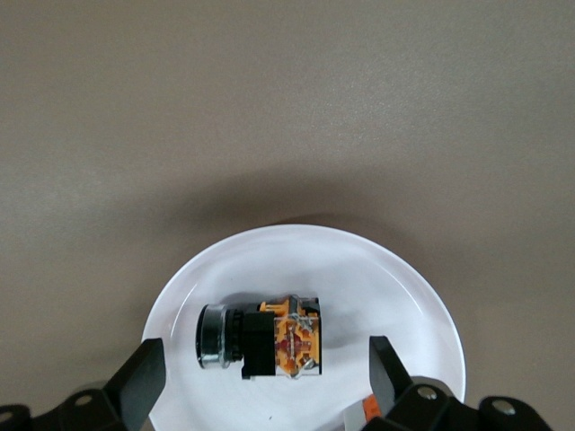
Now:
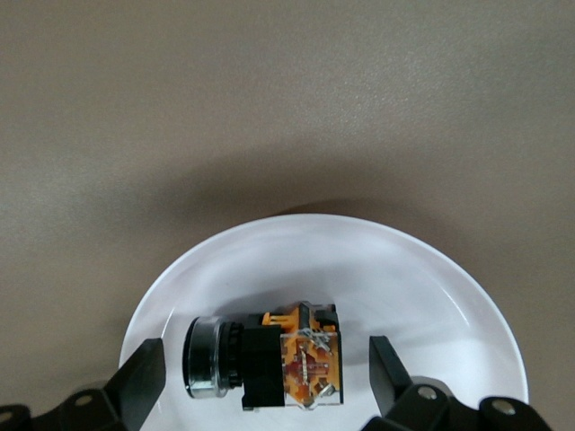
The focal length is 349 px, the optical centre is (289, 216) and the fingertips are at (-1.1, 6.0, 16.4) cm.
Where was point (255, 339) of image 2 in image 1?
[253, 321]
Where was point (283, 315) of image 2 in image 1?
[276, 304]
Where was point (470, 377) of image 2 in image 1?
[423, 358]
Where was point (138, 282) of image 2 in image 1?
[158, 275]
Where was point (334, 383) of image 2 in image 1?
[315, 358]
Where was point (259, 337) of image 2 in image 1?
[257, 320]
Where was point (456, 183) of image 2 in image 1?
[416, 204]
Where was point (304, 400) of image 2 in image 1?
[291, 371]
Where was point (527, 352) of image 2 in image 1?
[466, 341]
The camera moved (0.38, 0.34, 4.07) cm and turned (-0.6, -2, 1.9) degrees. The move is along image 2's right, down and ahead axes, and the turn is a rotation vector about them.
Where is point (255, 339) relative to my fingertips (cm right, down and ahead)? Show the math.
Same point in image 1: (253, 321)
Lens distortion: small
Corrected for the turn = (253, 321) rotated by (0.6, 2, -1.9) degrees = (269, 318)
Parallax in y = 318 - 339 = -21 px
Pixels from centre = 318 - 216 = 102 px
Depth = (focal length · move down - pixels from centre · move ahead) / parallax = (349 · 0.34 - 102 · 4.07) / (-21) = (118.66 - 415.14) / (-21) = -296.48 / (-21) = 14.1 cm
Right of the camera = (x - centre x) · depth / focal length = (255 - 289) · 14.1 / 349 = -1.4 cm
Down from the camera = (y - centre y) · depth / focal length = (339 - 216) · 14.1 / 349 = 5.0 cm
Offset = (right, down, depth) - fingertips = (-1.4, 5.0, 14.1) - (-1.1, 6.0, 16.4) = (-0.3, -1.0, -2.3) cm
Between the fingers? maybe
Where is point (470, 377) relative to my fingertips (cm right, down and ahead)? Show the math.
Same point in image 1: (423, 358)
Lens distortion: small
Corrected for the turn = (423, 358) rotated by (0.6, 2, -1.9) degrees = (441, 351)
Parallax in x = 441 - 470 = -29 px
Pixels from centre = 441 - 289 = 152 px
Depth = (focal length · move right - pixels from centre · move ahead) / parallax = (349 · 0.38 - 152 · 4.07) / (-29) = (132.62 - 618.64) / (-29) = -486.02 / (-29) = 16.8 cm
Right of the camera = (x - centre x) · depth / focal length = (470 - 289) · 16.8 / 349 = 8.7 cm
Down from the camera = (y - centre y) · depth / focal length = (377 - 216) · 16.8 / 349 = 7.8 cm
Offset = (right, down, depth) - fingertips = (8.7, 7.8, 16.8) - (-1.1, 6.0, 16.4) = (9.8, 1.8, 0.4) cm
Between the fingers? no
